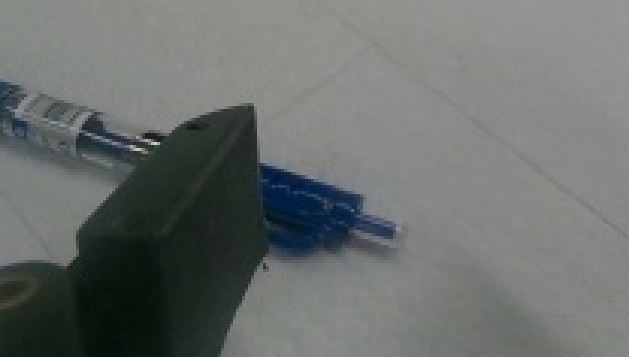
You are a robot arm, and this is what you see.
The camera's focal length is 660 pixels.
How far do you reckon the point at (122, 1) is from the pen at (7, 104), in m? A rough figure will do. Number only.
0.05

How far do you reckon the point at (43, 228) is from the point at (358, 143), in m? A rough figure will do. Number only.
0.07

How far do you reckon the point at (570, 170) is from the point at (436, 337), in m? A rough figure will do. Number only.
0.05

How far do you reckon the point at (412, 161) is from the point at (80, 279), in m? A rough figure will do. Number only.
0.10

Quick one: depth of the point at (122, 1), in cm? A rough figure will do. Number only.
19

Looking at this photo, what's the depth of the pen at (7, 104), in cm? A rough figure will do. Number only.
16

